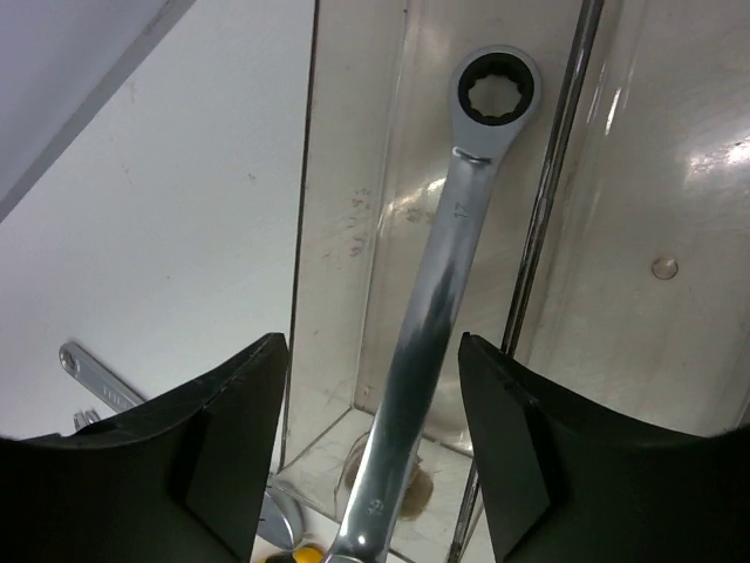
Prompt: how far forward along the gripper's pointing direction is the silver ratchet wrench seen at (440, 270) relative to the finger tips
Response: 0.029 metres

Prompt: How far sideways must you move the gripper to be aligned with the silver ratchet wrench seen at (440, 270)?
Response: 0.025 metres to the right

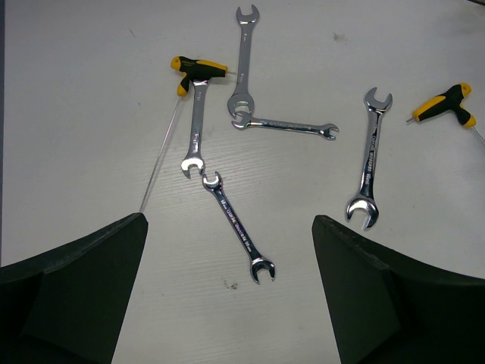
Prompt: how far forward along the gripper's pointing direction is the open-end wrenches seen at (369, 159) relative to the finger tips
Response: 0.175 metres

Prompt: How far sideways must you move the gripper to be aligned with the open-end wrenches seen at (369, 159)?
Response: 0.165 metres to the right

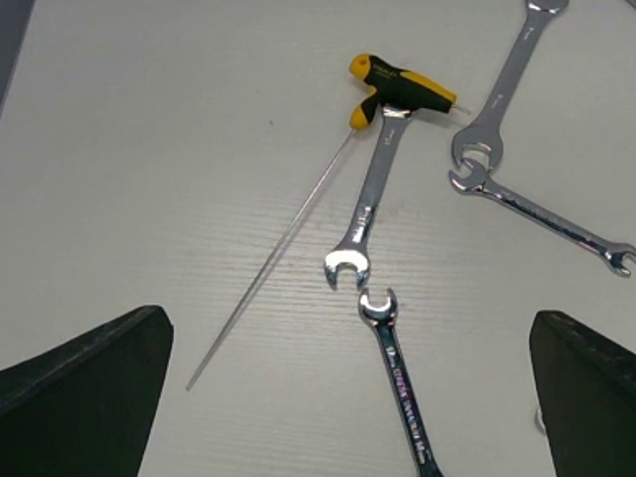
Prompt: how far forward along the gripper's pointing direction is the yellow-and-black T-handle driver seen at (402, 92) relative to the finger tips
Response: 0.273 metres

Prompt: How far sideways must you move the gripper to be aligned with the yellow-and-black T-handle driver seen at (402, 92)?
Response: 0.025 metres to the right

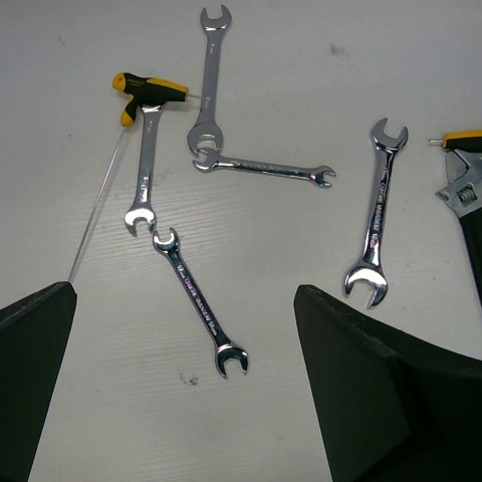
Prompt: how far forward along the gripper's pointing direction is the yellow-and-black T-handle driver seen at (150, 89) relative to the finger tips
Response: 0.277 metres

Prompt: How far sideways must you move the gripper to be aligned with the longer open-end wrench seen at (375, 211)?
Response: 0.168 metres to the right

